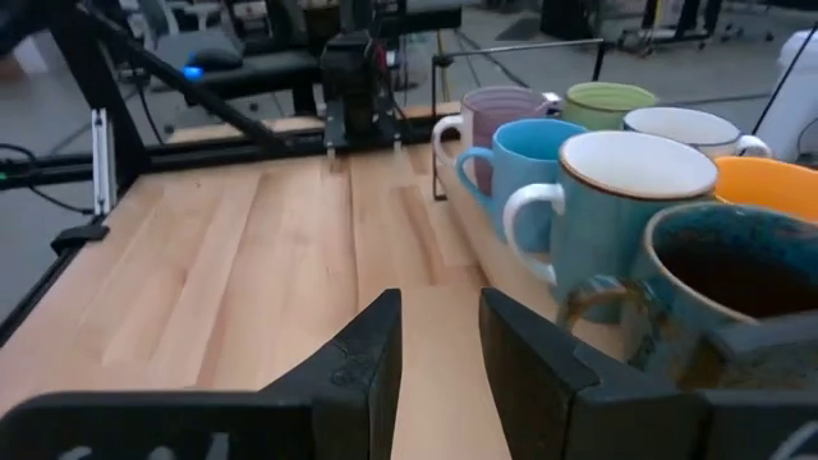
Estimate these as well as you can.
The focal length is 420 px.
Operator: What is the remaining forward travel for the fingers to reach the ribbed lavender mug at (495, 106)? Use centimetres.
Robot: 36.0
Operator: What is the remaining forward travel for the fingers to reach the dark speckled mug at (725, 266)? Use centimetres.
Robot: 12.8
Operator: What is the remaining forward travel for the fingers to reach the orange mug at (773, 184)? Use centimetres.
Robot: 19.8
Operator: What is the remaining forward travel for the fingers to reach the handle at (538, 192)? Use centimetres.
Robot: 17.8
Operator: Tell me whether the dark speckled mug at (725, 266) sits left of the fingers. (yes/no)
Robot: No
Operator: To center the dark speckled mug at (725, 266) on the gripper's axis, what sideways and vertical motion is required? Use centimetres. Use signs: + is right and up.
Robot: (18.0, -4.9)
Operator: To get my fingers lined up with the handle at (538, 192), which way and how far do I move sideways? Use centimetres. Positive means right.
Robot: 7.9
